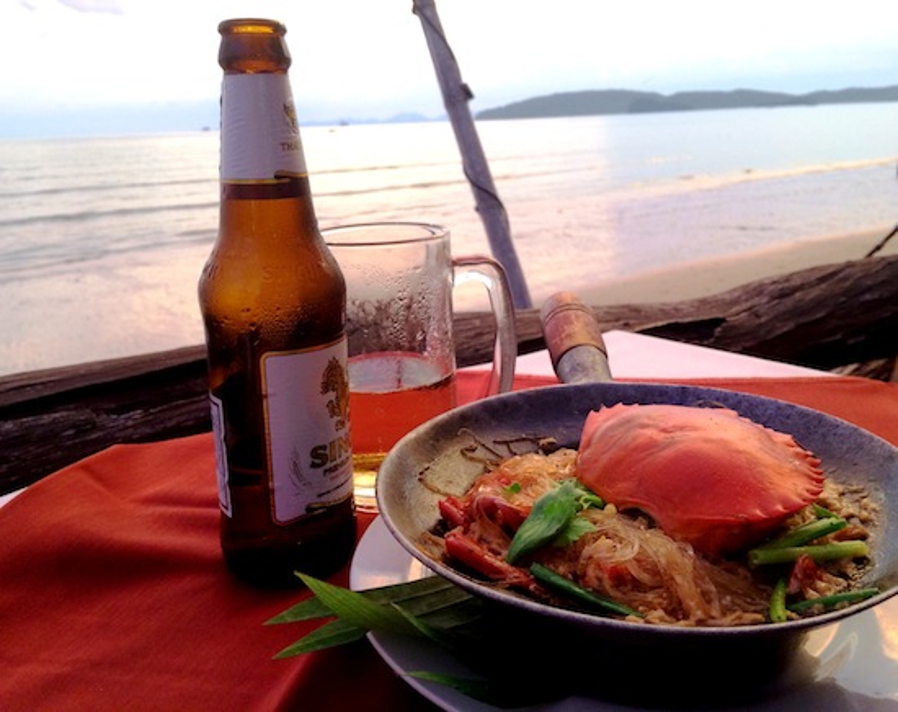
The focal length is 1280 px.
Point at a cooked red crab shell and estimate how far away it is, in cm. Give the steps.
Location: (697, 471)
Edges: (580, 445), (815, 497)
Size in pixels = sqrt((815 - 580)^2 + (497 - 445)^2) = 241 px
Actual size: about 9.1 cm
Depth = focal length * actual size / size in pixels = 1280 * 9.1 / 241 = 48.3 cm
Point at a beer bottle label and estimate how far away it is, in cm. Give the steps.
Location: (307, 430)
Edges: (306, 515), (309, 350)
Size in pixels = sqrt((309 - 306)^2 + (515 - 350)^2) = 165 px
Actual size: about 6.8 cm
Depth = focal length * actual size / size in pixels = 1280 * 6.8 / 165 = 52.8 cm
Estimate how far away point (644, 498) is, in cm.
48.6
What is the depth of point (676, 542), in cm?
46.6
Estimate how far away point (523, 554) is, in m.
0.463
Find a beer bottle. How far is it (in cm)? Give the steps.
Location: (273, 333)
Edges: (253, 20), (293, 583)
Size in pixels = sqrt((293 - 253)^2 + (583 - 20)^2) = 564 px
Actual size: about 23.6 cm
Depth = focal length * actual size / size in pixels = 1280 * 23.6 / 564 = 53.6 cm
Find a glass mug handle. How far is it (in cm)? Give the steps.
Location: (500, 314)
Edges: (479, 257), (510, 389)
Size in pixels = sqrt((510 - 479)^2 + (389 - 257)^2) = 136 px
Actual size: about 7.1 cm
Depth = focal length * actual size / size in pixels = 1280 * 7.1 / 136 = 66.8 cm
